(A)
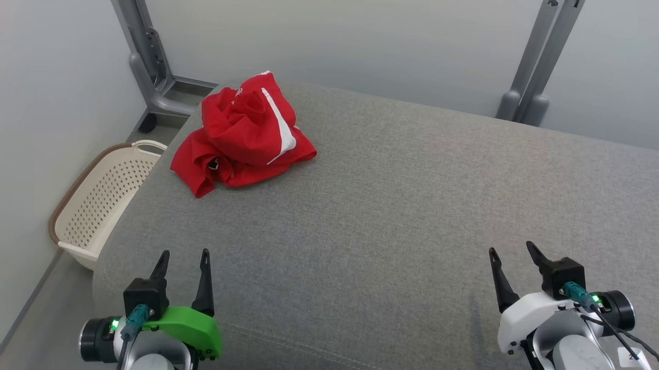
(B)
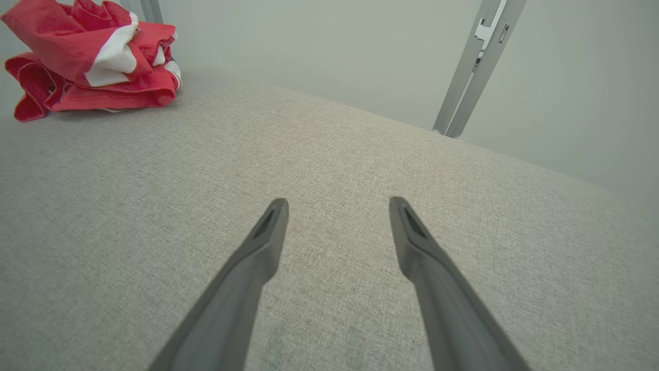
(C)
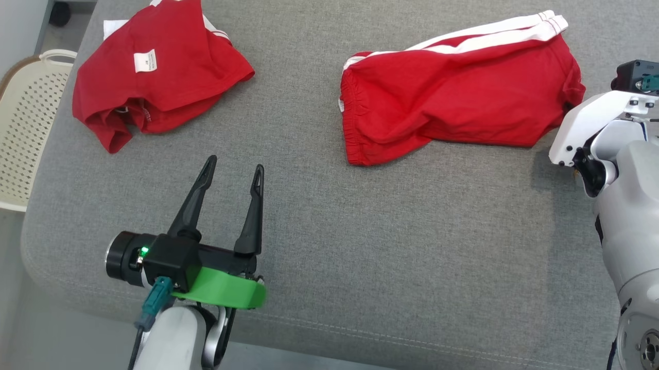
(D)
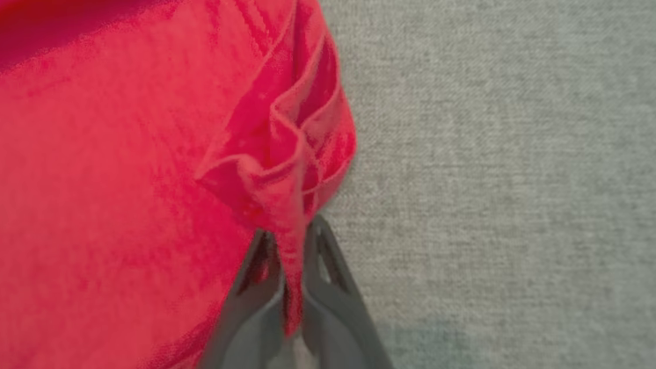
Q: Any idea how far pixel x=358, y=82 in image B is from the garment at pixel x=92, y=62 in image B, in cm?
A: Between pixel x=358, y=82 in image B and the garment at pixel x=92, y=62 in image B, the distance is 57.4 cm.
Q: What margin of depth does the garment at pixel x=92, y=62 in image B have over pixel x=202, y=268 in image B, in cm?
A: The camera's distance to the garment at pixel x=92, y=62 in image B is greater than its distance to pixel x=202, y=268 in image B by 8.2 cm.
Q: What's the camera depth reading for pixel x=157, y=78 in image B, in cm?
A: The z-distance from the camera to pixel x=157, y=78 in image B is 33.9 cm.
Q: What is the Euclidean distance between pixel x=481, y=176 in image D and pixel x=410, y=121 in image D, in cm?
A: distance from pixel x=481, y=176 in image D to pixel x=410, y=121 in image D is roughly 2.3 cm
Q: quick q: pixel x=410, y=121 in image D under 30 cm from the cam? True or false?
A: True
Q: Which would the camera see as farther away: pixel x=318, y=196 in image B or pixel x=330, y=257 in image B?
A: Of the two, pixel x=318, y=196 in image B and pixel x=330, y=257 in image B, the farther is pixel x=318, y=196 in image B.
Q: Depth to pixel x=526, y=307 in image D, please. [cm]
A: The scene depth at pixel x=526, y=307 in image D is 10.1 cm.
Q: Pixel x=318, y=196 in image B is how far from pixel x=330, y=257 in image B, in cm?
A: The straight-line distance between pixel x=330, y=257 in image B and pixel x=318, y=196 in image B is 6.7 cm.
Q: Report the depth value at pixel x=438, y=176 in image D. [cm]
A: The range from the camera to pixel x=438, y=176 in image D is 11.3 cm.
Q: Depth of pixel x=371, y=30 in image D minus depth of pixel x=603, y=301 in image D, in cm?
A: The offset in depth of pixel x=371, y=30 in image D relative to pixel x=603, y=301 in image D is 2.8 cm.
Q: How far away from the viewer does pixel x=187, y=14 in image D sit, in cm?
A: The picture puts pixel x=187, y=14 in image D at a depth of 12.6 cm.
